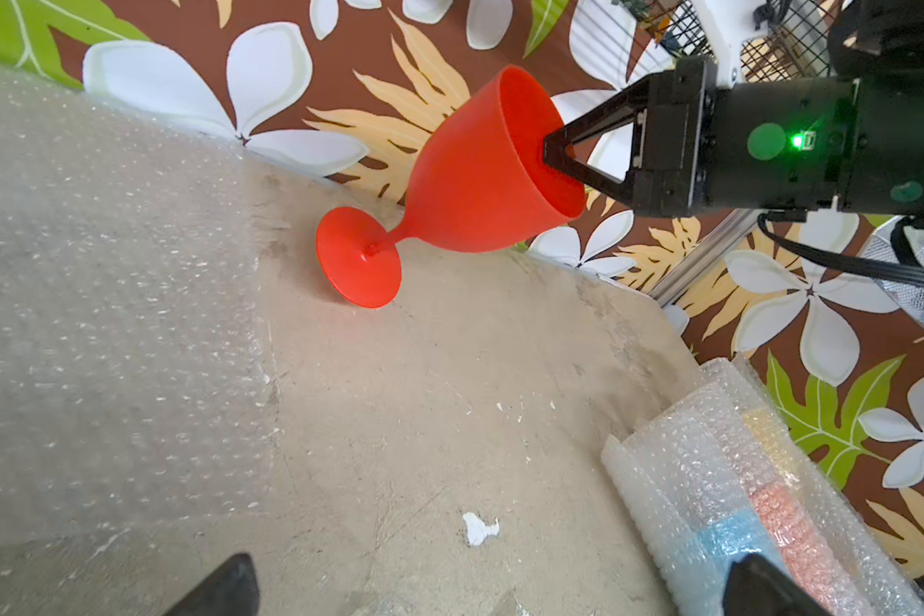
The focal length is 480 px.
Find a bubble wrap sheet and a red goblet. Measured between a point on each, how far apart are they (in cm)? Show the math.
Bubble wrap sheet: pixel (40, 383), depth ~ 22.4 cm
Red goblet: pixel (487, 197), depth ~ 26.6 cm
Offset in the image plane ~ 22.8 cm
Depth offset = 26.6 - 22.4 = 4.2 cm
Total distance = sqrt(offset in the image plane**2 + depth offset**2) = sqrt(22.8**2 + 4.2**2) = 23.2 cm
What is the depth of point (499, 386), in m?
0.432
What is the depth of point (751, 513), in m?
0.375
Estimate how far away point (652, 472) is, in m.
0.392
